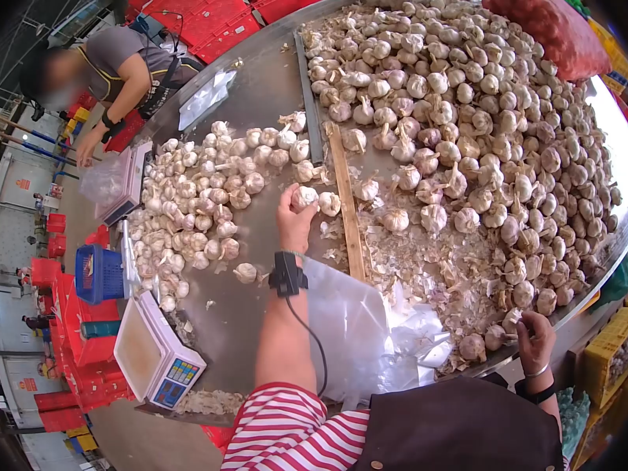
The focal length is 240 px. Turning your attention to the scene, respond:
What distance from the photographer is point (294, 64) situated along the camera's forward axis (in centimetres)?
63.9

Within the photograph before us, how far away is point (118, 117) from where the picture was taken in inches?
19.88

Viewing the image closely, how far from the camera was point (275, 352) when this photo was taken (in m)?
0.329

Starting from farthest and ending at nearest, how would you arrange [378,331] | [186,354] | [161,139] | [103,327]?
1. [161,139]
2. [103,327]
3. [186,354]
4. [378,331]

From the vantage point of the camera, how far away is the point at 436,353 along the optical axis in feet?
1.268

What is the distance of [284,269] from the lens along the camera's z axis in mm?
363

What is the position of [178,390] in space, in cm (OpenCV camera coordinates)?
(-42.3, 48.9, 55.2)

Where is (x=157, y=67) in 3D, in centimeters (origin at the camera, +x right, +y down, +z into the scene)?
(-56.7, -62.3, 57.8)

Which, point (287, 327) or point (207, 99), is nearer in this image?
point (287, 327)

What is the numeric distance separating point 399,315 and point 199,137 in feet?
2.661

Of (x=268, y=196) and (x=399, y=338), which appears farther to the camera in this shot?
(x=268, y=196)

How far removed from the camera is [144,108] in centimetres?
71.8

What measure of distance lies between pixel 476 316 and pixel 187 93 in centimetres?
121.5

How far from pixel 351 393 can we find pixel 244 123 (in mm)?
774

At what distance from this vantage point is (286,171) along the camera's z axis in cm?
58.6

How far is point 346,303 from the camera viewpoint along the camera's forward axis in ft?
1.458

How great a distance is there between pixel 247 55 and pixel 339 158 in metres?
0.646

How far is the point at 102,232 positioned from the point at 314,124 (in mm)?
1743

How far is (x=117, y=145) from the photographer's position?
0.901 m

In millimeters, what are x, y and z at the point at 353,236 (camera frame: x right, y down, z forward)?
(79, 3, 482)

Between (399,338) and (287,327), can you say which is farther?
(399,338)

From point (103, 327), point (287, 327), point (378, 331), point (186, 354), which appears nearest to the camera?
point (287, 327)

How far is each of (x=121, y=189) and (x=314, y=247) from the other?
2.396 ft
